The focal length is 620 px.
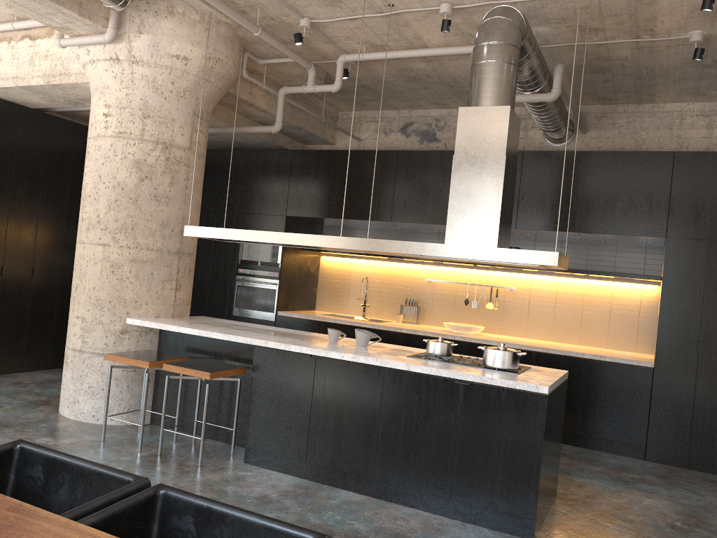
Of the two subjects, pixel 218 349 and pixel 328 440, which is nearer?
pixel 328 440

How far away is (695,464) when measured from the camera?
19.1 ft

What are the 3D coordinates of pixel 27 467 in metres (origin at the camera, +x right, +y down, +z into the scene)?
(-1.27, 0.76, 2.38)

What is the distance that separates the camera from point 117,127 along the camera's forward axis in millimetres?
5435

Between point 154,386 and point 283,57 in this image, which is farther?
point 283,57

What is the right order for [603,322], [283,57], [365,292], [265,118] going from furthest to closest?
[365,292] > [265,118] > [603,322] > [283,57]

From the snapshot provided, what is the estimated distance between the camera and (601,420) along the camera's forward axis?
20.4 ft

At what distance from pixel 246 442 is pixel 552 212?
3.89 metres

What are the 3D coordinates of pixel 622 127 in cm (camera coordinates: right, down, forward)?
(307, -165, 722)

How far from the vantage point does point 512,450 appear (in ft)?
12.7

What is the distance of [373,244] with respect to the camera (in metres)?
4.59

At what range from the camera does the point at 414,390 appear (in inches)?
164

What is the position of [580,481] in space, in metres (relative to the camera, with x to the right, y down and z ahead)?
(1.83, 1.75, 5.13)

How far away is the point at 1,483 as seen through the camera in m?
2.37

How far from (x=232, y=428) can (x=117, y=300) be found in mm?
1507

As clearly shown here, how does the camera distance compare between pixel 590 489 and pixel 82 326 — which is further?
pixel 82 326

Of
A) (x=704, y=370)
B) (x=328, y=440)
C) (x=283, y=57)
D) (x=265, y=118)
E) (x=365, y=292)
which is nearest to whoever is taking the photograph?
(x=328, y=440)

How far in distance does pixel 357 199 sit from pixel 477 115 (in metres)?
3.24

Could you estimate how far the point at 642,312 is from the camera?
7016mm

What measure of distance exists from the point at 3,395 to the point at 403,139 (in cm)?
556

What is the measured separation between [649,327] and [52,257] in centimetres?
699

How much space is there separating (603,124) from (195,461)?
581 cm

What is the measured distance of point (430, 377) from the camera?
4.13 m
